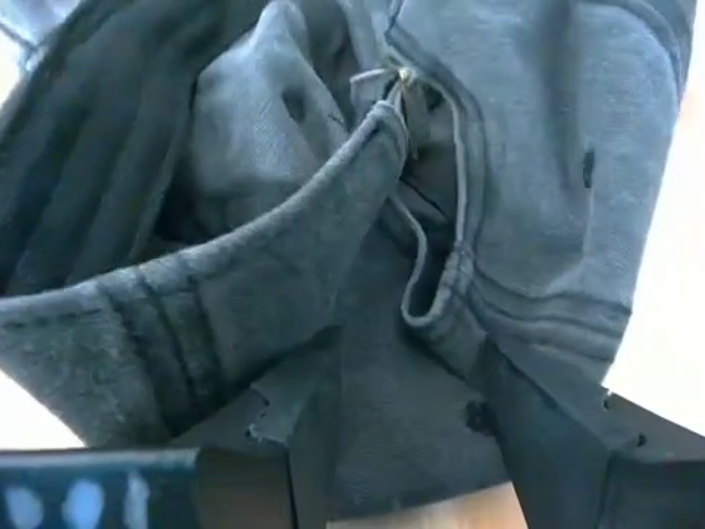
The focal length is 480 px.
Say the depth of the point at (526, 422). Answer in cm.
8.2 centimeters
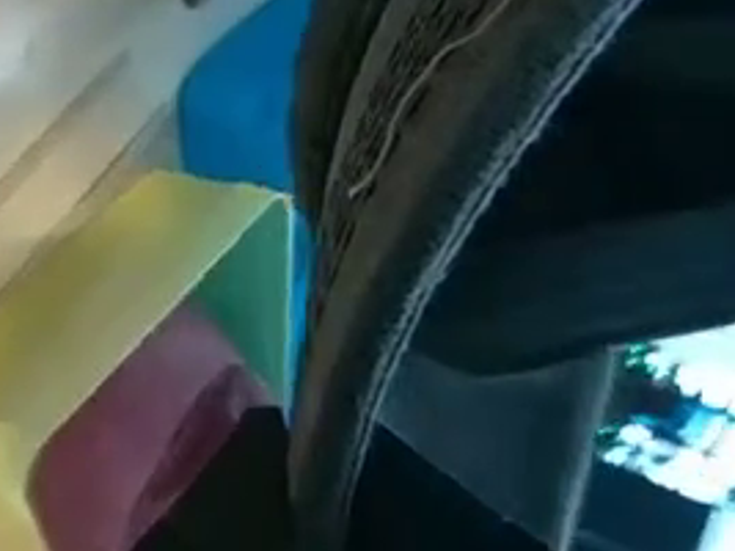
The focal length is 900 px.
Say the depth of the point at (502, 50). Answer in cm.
7.7 centimeters
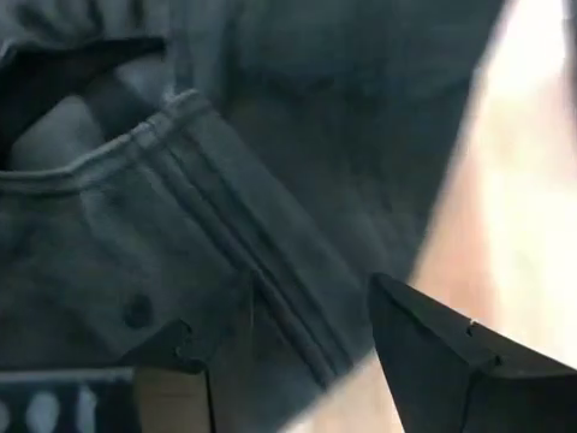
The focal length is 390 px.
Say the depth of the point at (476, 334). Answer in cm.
7.0 centimeters
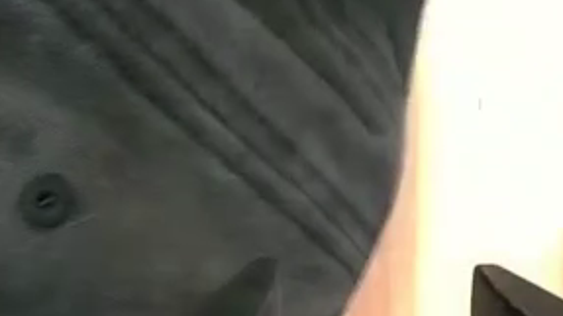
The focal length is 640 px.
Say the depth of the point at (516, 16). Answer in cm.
20.5 centimeters
